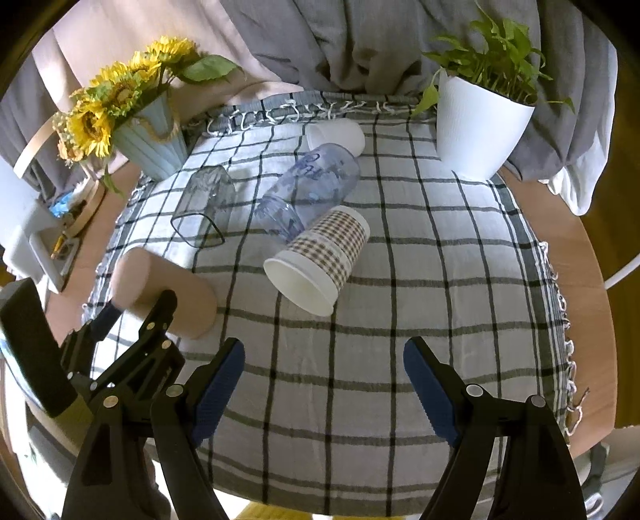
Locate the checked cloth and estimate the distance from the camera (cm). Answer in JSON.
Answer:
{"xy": [380, 320], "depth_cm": 23.3}

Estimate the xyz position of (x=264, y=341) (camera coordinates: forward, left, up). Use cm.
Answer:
(23.5, 5.8, -6.6)

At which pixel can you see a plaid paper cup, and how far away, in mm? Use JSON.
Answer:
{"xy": [320, 260], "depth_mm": 197}

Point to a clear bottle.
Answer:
(308, 188)

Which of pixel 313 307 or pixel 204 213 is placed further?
pixel 204 213

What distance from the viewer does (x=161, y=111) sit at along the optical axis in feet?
0.897

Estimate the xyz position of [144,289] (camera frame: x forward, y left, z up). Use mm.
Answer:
(157, 140, -11)

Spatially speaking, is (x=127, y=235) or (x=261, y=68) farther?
(x=261, y=68)

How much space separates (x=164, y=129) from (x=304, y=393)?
45.0 cm

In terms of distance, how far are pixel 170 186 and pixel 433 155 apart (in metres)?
0.460

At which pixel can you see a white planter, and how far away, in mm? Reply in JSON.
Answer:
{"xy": [476, 128], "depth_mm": 226}

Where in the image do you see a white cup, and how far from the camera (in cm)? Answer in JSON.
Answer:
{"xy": [336, 136], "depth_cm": 28.0}

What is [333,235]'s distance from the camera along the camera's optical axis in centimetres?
21.3

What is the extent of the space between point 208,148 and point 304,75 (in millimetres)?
238

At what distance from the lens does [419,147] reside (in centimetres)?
34.4

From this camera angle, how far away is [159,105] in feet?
0.860

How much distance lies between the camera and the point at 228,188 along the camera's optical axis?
30.0 cm

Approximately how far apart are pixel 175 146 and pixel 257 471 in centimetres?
51.1

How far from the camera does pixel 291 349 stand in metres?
0.229

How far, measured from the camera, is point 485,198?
28.6 cm

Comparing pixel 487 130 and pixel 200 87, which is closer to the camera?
pixel 487 130

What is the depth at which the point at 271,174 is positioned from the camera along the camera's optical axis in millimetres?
343
